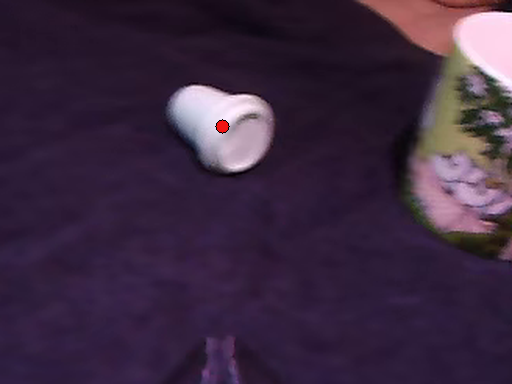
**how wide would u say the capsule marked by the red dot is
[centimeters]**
Approx. 4.7 centimeters

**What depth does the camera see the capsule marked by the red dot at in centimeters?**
Approx. 30.0 centimeters

